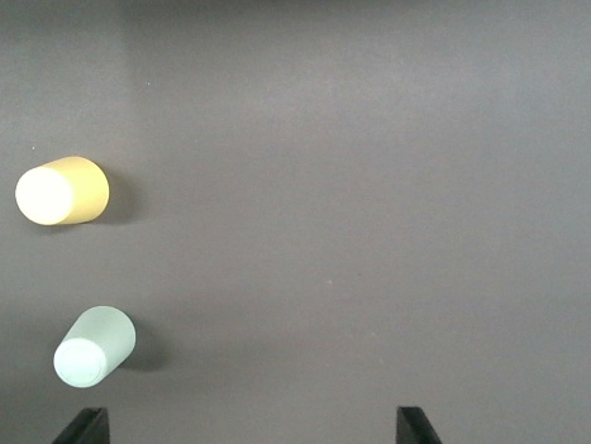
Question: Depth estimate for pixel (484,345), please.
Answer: approximately 613 millimeters

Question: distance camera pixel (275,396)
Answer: approximately 603 millimeters

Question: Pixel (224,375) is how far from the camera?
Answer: approximately 595 millimeters

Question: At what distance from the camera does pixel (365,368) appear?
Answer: approximately 606 millimeters

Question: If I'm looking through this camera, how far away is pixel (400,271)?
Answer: approximately 592 millimeters

